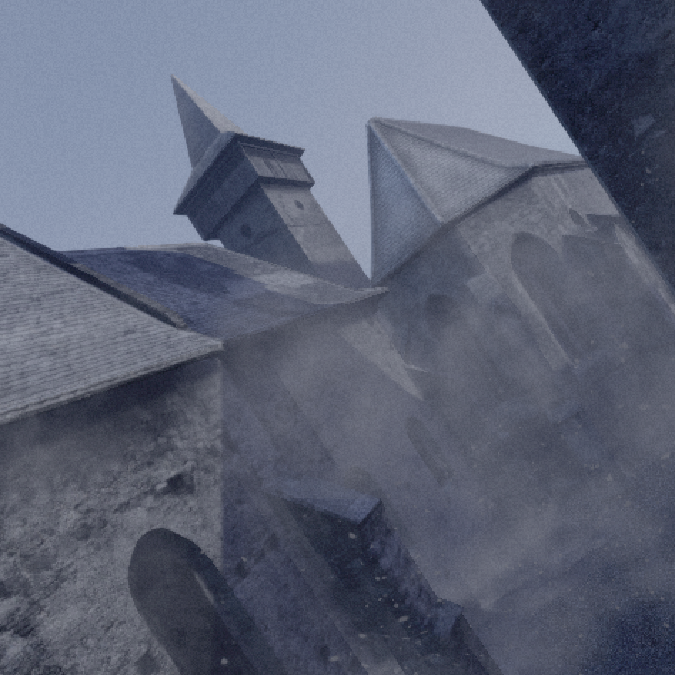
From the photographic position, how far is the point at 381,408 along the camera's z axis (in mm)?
10492

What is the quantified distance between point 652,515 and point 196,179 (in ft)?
59.6

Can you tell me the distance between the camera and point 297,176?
19.5m

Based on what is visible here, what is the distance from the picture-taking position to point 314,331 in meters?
10.3

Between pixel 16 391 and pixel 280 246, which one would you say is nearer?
pixel 16 391

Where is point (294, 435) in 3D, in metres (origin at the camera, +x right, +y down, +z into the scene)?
(-0.75, 1.79, 8.18)

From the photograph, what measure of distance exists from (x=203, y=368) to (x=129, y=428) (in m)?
1.56

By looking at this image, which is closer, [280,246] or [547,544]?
[547,544]

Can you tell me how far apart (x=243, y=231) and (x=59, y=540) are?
50.2 feet

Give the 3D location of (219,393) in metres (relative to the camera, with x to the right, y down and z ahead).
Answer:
(-1.80, 0.88, 7.12)

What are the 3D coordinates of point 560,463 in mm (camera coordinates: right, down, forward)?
(5867, 3309, 11401)

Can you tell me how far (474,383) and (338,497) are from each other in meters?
7.27

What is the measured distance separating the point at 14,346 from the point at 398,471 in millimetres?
7086

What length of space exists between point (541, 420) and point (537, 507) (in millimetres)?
2365

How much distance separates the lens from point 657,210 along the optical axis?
4543 millimetres

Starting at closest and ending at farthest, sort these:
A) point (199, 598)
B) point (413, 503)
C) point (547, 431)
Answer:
point (199, 598) < point (413, 503) < point (547, 431)

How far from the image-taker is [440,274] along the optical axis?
12.0m

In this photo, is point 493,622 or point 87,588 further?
point 493,622

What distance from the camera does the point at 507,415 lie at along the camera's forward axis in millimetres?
11988

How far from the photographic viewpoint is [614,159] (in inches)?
184

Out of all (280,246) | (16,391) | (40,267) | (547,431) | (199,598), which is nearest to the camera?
(16,391)

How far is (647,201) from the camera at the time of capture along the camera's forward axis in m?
4.58

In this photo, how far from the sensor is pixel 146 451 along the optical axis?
19.2ft
